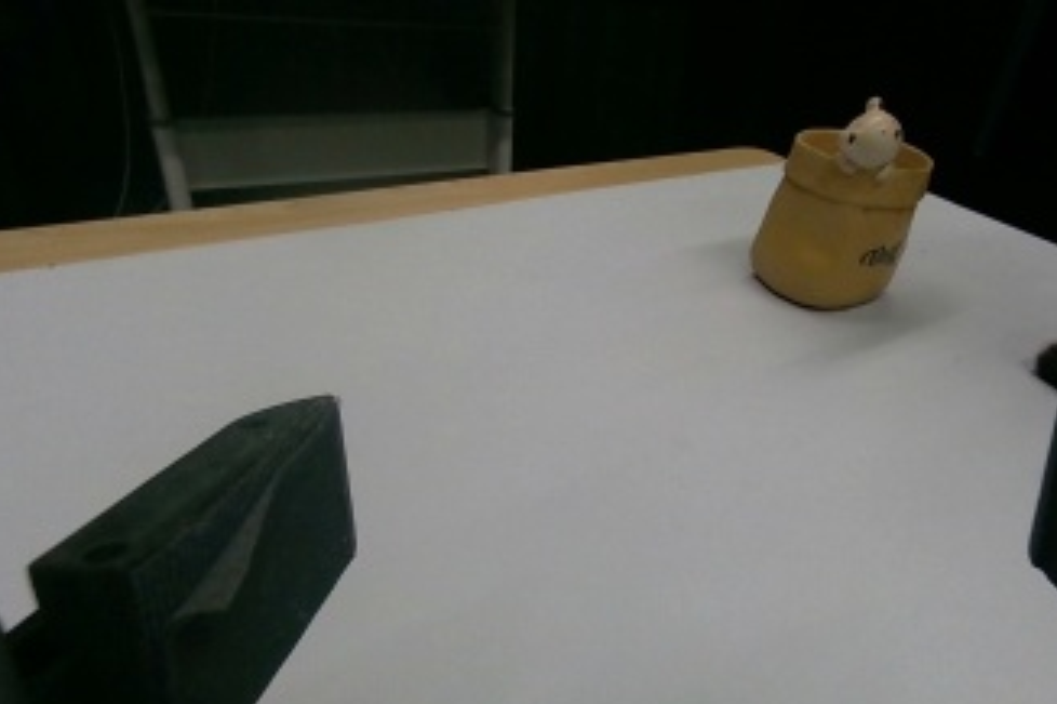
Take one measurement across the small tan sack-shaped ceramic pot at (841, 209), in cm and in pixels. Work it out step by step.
Physical size ~ 7.2 cm
Edges: (779, 188), (905, 239)
Apparent size = sqrt((905 - 779)**2 + (239 - 188)**2) = 136 px
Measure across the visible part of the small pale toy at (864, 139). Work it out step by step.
Physical size ~ 2.7 cm
Edges: (841, 139), (899, 139)
Apparent size = 899 - 841 = 58 px
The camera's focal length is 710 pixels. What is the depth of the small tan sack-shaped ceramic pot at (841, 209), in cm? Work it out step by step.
Depth = focal length * physical size / apparent size = 710 * 7.2 / 136 = 37.6 cm
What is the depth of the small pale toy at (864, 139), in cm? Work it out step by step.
Depth = focal length * physical size / apparent size = 710 * 2.7 / 58 = 33.1 cm
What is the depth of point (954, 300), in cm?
41.5
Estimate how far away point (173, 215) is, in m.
0.42
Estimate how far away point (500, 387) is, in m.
0.29
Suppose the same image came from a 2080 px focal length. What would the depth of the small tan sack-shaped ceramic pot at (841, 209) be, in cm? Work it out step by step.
Depth = focal length * physical size / apparent size = 2080 * 7.2 / 136 = 110.1 cm
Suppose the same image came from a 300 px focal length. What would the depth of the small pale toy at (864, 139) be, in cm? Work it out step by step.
Depth = focal length * physical size / apparent size = 300 * 2.7 / 58 = 14.0 cm
